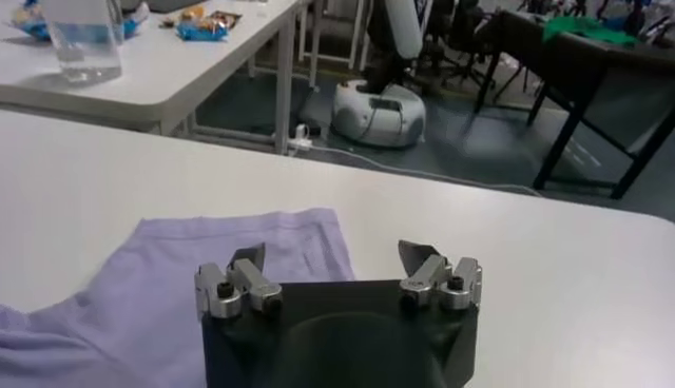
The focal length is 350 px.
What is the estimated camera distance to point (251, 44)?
0.790 metres

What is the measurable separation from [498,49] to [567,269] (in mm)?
2647

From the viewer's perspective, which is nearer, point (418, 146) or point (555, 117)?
point (418, 146)

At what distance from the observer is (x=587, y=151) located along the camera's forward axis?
8.207ft

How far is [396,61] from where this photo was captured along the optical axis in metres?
2.056

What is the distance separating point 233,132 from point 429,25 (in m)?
2.357

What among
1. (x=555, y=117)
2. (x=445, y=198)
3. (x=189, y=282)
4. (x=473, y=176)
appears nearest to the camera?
(x=189, y=282)

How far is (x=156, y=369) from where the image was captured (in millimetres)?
181

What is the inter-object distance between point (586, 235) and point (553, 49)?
1987 mm

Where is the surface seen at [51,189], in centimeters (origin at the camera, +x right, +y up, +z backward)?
(-23.5, 0.7, -28.1)

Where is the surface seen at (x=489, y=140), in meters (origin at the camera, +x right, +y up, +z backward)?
(1.058, 0.407, -2.482)

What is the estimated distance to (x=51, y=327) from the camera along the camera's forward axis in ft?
0.623

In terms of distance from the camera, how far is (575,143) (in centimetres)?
258.4

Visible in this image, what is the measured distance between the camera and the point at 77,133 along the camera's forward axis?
1.155 ft

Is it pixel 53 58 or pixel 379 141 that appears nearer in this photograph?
pixel 53 58

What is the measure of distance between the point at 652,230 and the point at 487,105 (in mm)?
3018

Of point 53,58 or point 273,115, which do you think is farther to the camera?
point 273,115

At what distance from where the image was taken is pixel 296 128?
7.064ft

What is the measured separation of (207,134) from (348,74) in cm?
170.4

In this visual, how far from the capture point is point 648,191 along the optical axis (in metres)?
2.124

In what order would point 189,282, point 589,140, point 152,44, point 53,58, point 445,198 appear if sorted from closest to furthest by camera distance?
point 189,282 → point 445,198 → point 53,58 → point 152,44 → point 589,140

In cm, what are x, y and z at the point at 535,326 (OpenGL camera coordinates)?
(13.4, -8.9, -24.0)

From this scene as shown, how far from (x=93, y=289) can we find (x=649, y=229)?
1.611 feet
